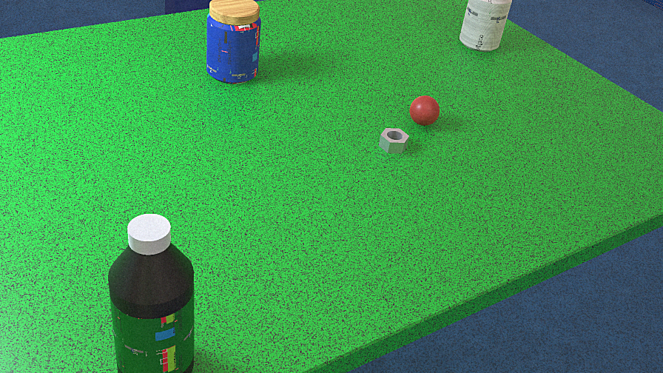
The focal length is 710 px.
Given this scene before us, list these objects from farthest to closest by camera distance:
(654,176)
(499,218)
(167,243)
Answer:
(654,176), (499,218), (167,243)

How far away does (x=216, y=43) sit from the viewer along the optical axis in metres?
0.95

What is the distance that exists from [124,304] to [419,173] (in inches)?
17.57

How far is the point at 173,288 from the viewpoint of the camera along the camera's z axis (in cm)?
52.3

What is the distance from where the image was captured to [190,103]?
93.5cm

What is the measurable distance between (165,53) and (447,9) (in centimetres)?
52.5

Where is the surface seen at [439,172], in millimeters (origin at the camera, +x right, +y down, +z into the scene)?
(133, -17, 877)

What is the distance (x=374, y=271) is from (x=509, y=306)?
47.67 inches

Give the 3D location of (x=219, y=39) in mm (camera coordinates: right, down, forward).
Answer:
(-148, -194, 942)

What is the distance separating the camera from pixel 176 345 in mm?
557

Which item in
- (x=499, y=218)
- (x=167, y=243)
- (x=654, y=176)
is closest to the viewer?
(x=167, y=243)

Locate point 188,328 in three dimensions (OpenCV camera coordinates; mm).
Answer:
(-113, 111, 561)

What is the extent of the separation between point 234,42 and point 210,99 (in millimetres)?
82

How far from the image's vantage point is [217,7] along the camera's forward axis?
93.5cm

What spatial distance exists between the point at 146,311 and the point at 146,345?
0.04 meters

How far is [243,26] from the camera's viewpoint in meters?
0.94

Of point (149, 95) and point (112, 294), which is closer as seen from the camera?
point (112, 294)

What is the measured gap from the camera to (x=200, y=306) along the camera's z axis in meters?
0.66

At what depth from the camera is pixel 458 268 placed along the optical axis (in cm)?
74.4

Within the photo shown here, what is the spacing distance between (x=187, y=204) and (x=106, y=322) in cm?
17.7

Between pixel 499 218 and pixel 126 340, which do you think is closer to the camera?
pixel 126 340

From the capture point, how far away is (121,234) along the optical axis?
0.72 meters

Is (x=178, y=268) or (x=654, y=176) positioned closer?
(x=178, y=268)
